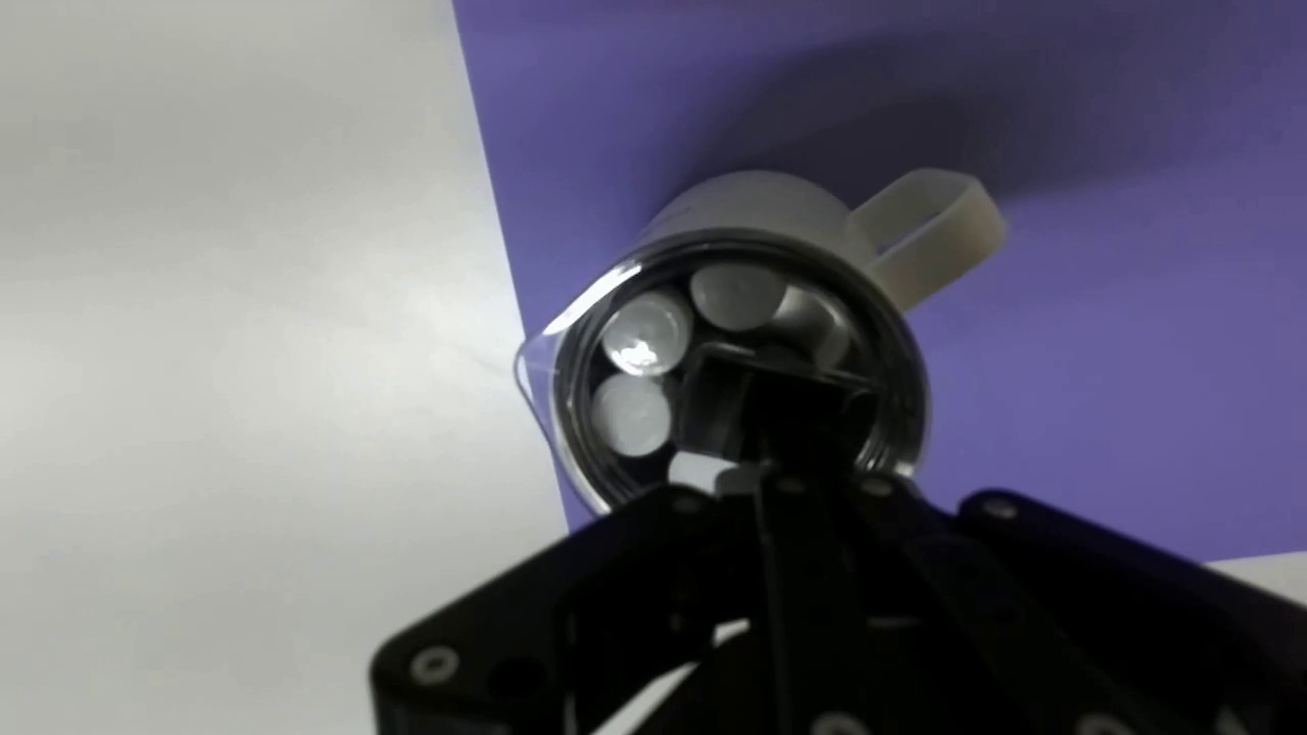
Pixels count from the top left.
Do you know how wide the round lid at (628, 404) is in inches?
Answer: 0.8 in.
